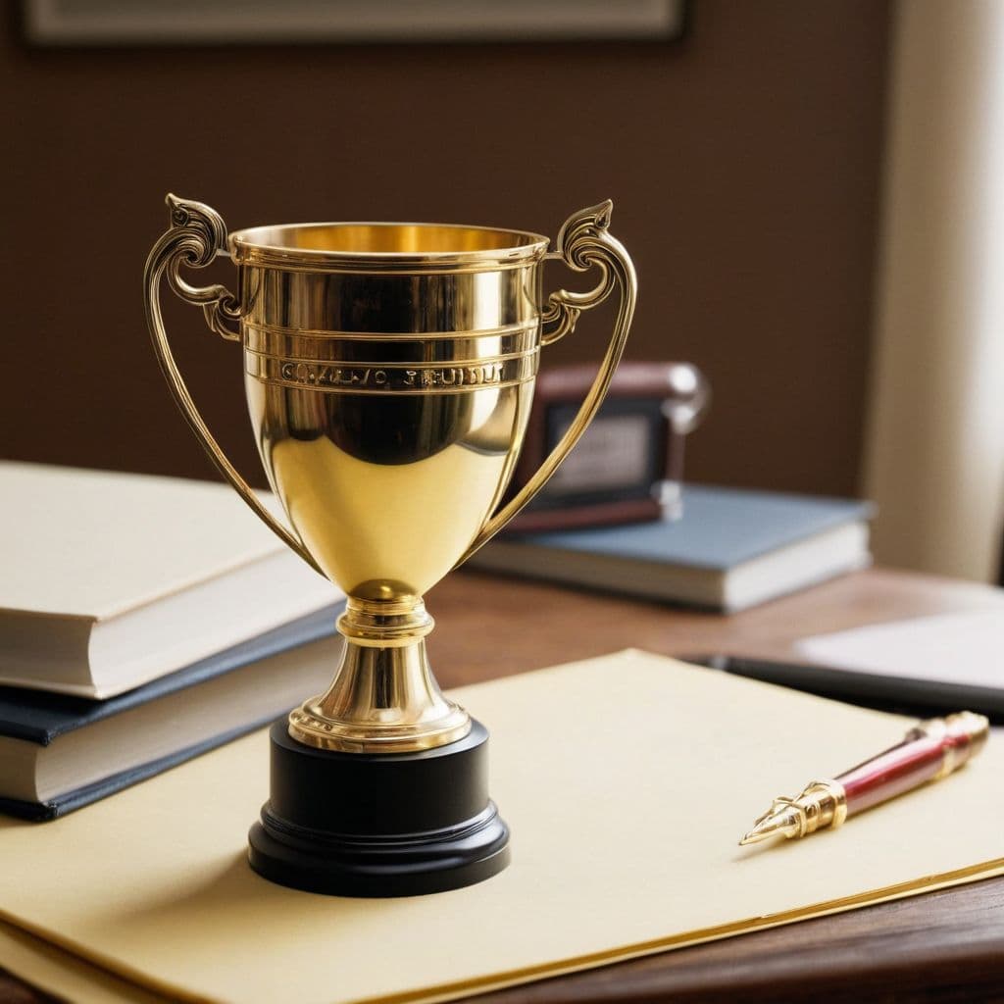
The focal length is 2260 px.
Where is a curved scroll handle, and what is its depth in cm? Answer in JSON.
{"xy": [221, 316], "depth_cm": 80.6}
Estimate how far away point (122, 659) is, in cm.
87.1
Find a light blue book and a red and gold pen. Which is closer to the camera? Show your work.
Light blue book: pixel (703, 548), depth ≈ 125.9 cm
Red and gold pen: pixel (878, 778), depth ≈ 86.7 cm
Depths: 86.7 < 125.9
Closer to the camera: red and gold pen
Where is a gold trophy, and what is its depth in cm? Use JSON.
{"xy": [385, 501], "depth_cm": 79.3}
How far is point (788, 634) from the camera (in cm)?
117.7
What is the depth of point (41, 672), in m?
0.862
